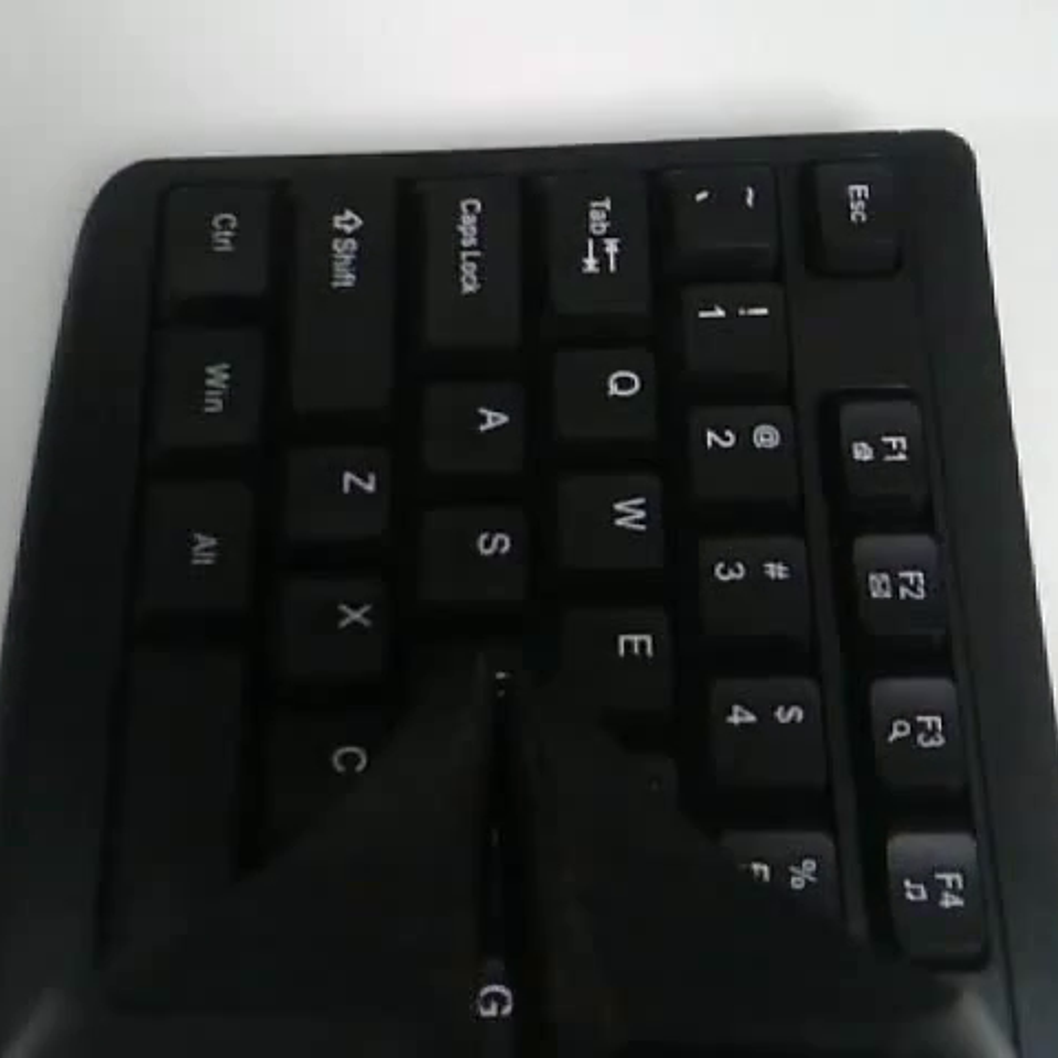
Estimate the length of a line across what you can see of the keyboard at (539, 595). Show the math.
Actual span ≈ 14.3 cm
Opposite edges: (12, 595), (1034, 595)
Span in the image = 1034 - 12 = 1022 px
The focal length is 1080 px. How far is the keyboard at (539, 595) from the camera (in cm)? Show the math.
Depth = focal length · actual span / span in the image = 1080 · 14.3 / 1022 = 15.1 cm
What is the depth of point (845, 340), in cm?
15.8
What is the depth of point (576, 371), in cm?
15.6
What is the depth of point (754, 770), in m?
0.14
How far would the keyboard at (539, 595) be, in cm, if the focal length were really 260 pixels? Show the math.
Depth = focal length · actual span / span in the image = 260 · 14.3 / 1022 = 3.6 cm
